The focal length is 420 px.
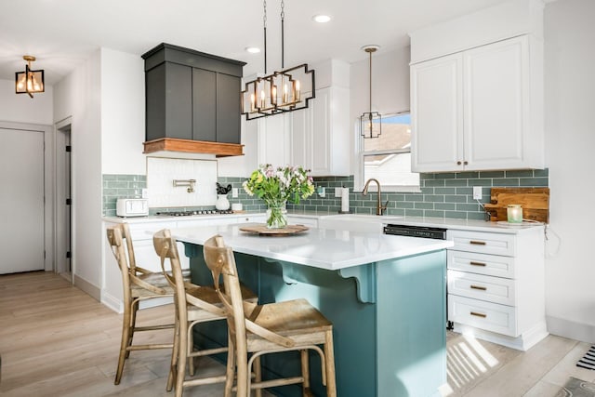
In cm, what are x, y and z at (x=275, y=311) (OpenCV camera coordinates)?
(-10, 54, 202)

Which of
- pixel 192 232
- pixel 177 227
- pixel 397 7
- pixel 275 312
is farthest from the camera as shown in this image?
pixel 177 227

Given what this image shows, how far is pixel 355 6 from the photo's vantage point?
3.62m

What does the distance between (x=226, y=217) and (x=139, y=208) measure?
37.9 inches

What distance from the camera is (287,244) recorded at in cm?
233

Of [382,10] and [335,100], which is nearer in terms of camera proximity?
[382,10]

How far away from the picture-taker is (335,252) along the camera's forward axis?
1.99m

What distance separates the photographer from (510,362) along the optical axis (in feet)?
9.66

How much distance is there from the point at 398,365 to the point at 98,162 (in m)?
3.91

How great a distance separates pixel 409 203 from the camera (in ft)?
15.3

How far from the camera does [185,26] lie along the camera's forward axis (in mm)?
4055

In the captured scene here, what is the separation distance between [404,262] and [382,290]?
22 cm

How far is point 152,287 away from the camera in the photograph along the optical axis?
2.61 m

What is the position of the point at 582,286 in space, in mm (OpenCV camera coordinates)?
(2270, 704, 3363)

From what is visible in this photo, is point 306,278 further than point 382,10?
No

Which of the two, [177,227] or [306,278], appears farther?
[177,227]

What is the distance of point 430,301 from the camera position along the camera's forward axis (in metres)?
2.34

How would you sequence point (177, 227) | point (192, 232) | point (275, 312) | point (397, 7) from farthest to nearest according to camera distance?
point (177, 227) → point (397, 7) → point (192, 232) → point (275, 312)

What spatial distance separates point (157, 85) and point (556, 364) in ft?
14.6

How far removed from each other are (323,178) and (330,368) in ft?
13.1

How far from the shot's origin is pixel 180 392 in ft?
7.22

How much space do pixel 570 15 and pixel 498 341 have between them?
2687mm

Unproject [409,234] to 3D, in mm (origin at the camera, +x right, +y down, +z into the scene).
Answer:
(1004, 325, 3785)
